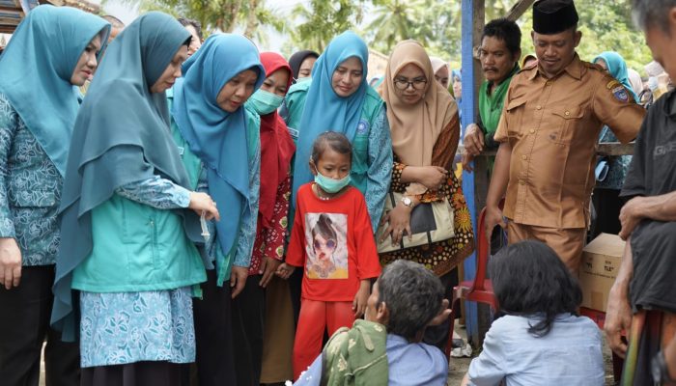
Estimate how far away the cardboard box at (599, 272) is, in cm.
396.7
